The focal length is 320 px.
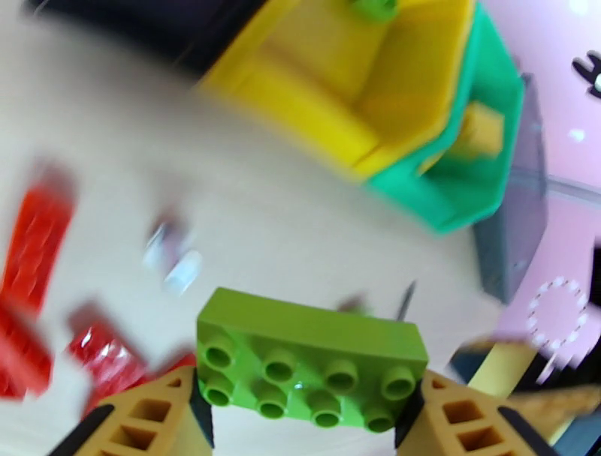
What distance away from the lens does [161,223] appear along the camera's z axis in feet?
0.56

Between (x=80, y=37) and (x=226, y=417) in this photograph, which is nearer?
(x=80, y=37)

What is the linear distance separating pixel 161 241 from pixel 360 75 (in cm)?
18.1

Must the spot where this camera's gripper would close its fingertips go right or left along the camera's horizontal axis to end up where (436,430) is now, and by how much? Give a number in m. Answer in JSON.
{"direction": "right", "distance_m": 0.028}

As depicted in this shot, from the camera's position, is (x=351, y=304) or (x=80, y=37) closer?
(x=80, y=37)

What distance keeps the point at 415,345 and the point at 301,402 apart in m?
0.04

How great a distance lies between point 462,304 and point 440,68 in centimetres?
36.5

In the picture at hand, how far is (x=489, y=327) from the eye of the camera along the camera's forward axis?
1.788ft

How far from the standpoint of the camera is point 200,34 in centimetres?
11.2

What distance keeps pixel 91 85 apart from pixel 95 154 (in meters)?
0.04

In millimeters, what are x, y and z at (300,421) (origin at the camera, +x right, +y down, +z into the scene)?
(-3, 200, 293)

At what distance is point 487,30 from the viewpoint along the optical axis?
181mm

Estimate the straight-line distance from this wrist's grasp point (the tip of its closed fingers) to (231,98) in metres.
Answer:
0.13

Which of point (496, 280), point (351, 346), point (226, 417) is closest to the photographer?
point (351, 346)

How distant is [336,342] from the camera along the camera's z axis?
0.255ft

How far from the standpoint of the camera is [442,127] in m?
0.17

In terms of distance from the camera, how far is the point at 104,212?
15.1 centimetres

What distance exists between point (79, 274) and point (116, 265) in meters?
0.03

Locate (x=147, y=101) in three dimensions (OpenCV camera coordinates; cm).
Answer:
(-8.7, -7.4, 14.8)

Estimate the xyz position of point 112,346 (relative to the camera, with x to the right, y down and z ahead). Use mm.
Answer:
(-114, 67, 153)

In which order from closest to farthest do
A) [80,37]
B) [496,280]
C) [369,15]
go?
[80,37] < [369,15] < [496,280]

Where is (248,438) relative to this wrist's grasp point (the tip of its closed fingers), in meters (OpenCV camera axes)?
(-0.057, 0.154, 0.169)

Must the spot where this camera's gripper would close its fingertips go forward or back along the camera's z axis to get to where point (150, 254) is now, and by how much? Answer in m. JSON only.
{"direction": "forward", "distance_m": 0.083}

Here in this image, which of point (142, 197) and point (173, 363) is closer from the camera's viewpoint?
point (142, 197)

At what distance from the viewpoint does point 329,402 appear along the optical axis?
7.9cm

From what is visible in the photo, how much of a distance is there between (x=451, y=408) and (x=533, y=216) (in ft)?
1.43

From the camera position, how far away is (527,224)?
359mm
